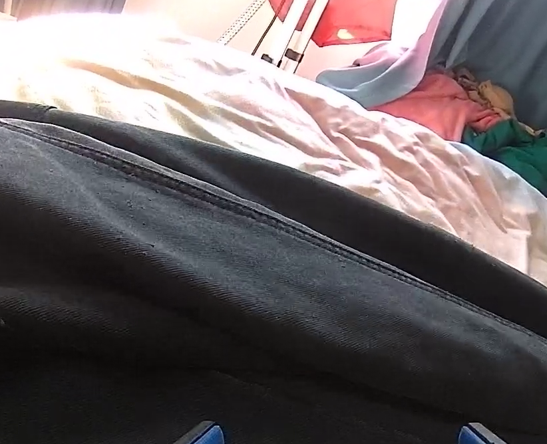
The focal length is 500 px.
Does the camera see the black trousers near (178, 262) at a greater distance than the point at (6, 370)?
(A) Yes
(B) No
A
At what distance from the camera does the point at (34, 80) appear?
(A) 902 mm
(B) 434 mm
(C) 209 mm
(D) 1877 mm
B
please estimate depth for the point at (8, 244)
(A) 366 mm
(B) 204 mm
B
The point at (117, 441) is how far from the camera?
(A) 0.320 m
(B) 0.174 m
B
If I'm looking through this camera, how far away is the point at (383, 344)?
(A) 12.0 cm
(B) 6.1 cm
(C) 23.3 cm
C
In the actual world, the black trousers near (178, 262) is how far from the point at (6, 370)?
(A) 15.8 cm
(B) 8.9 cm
B
